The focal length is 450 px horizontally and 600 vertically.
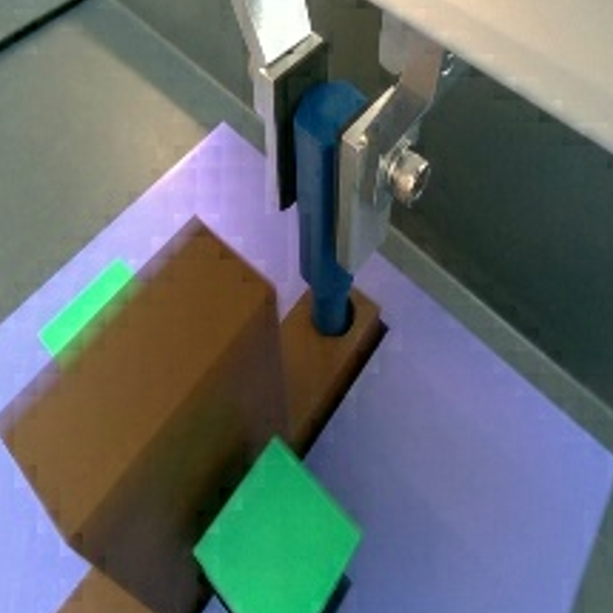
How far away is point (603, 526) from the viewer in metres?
0.22

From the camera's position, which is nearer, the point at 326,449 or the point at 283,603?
the point at 283,603

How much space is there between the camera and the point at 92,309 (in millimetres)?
136

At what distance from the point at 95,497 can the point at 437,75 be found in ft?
0.31

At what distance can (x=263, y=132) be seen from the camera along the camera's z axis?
0.34 metres

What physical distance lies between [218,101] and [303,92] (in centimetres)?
23.4

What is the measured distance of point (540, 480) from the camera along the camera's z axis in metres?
0.17

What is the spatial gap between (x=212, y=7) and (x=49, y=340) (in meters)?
0.26

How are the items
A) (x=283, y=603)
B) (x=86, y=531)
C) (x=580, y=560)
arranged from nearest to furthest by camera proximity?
(x=86, y=531) → (x=283, y=603) → (x=580, y=560)

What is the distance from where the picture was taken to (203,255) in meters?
0.11

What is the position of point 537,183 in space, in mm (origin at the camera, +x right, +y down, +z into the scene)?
(120, -48, 230)

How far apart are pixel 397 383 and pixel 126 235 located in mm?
140

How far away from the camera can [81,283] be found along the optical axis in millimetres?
204

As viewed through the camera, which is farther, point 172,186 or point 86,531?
point 172,186

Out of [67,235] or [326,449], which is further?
[67,235]

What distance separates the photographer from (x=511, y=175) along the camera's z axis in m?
0.24

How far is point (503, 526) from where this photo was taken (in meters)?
0.17

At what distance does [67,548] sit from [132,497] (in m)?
0.09

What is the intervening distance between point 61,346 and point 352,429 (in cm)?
10.8

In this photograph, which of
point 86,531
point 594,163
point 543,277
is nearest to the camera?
point 86,531

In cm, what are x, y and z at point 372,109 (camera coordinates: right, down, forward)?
(1.7, -3.9, 11.7)

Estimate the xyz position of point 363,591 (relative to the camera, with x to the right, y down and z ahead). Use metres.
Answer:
(0.020, 0.075, 0.156)

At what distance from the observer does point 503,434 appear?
0.596 feet
